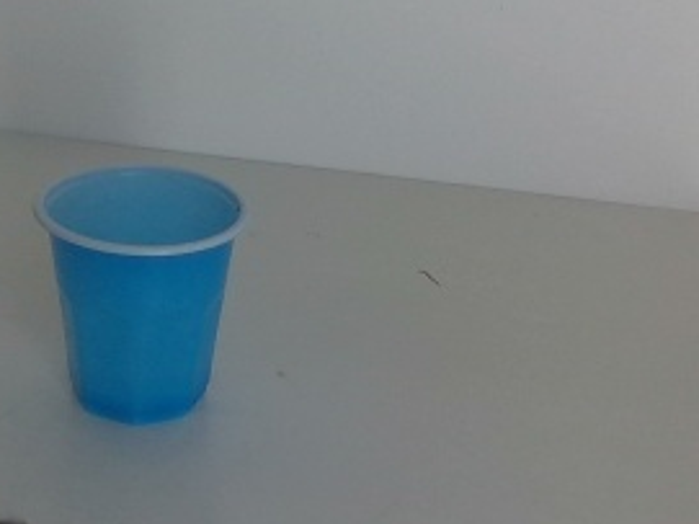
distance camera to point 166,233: 42.5 cm
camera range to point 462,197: 63.1 cm
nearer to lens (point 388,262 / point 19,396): point 19,396
